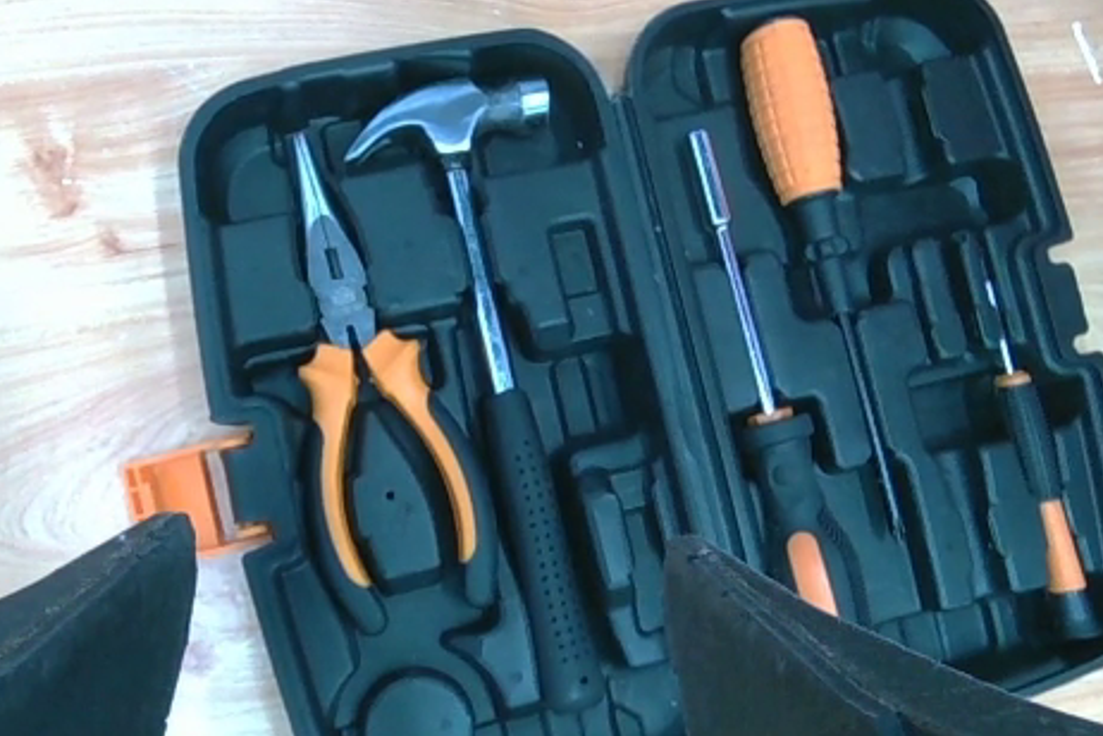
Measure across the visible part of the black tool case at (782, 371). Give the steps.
Real span: about 29.8 cm
Edges: (232, 494), (1080, 306)
Span in pixels = sqrt((1080 - 232)^2 + (494 - 306)^2) = 869 px
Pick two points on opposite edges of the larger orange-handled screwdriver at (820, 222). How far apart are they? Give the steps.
Real span: about 18.2 cm
Edges: (770, 21), (897, 532)
Span in pixels = sqrt((897 - 770)^2 + (532 - 21)^2) = 527 px
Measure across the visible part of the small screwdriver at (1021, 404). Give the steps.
Real span: about 12.8 cm
Edges: (989, 279), (1081, 638)
Span in pixels = sqrt((1081 - 989)^2 + (638 - 279)^2) = 371 px
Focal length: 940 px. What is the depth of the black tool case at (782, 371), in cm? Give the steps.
Distance = focal length * real span / span in pixels = 940 * 29.8 / 869 = 32.2 cm
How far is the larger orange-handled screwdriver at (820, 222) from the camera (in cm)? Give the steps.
Distance = focal length * real span / span in pixels = 940 * 18.2 / 527 = 32.5 cm
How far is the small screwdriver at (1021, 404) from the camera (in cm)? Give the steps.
Distance = focal length * real span / span in pixels = 940 * 12.8 / 371 = 32.4 cm
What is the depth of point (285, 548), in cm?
28.2
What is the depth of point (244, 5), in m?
0.33
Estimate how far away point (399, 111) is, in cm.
30.5
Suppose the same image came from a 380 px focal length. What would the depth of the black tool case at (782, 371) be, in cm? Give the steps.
Distance = focal length * real span / span in pixels = 380 * 29.8 / 869 = 13.0 cm
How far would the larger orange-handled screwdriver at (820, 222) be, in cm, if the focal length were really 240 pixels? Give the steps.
Distance = focal length * real span / span in pixels = 240 * 18.2 / 527 = 8.3 cm
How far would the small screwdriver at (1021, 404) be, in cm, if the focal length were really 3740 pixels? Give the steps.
Distance = focal length * real span / span in pixels = 3740 * 12.8 / 371 = 129.0 cm
